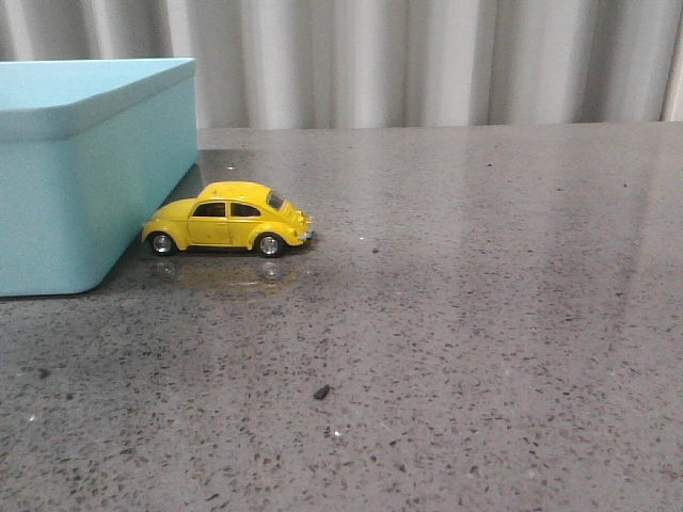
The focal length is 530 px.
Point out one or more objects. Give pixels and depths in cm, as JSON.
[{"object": "grey pleated curtain", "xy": [367, 62], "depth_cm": 69.0}]
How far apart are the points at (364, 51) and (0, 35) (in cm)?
53.5
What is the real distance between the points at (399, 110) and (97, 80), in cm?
43.2
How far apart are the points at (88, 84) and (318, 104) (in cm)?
33.1
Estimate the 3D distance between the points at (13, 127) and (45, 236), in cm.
5.6
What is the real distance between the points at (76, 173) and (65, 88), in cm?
33.0
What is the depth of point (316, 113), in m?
0.771
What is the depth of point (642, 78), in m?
0.695
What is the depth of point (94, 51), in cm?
78.2
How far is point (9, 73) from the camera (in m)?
0.523
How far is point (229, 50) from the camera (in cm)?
74.8
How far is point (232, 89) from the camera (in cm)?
76.3
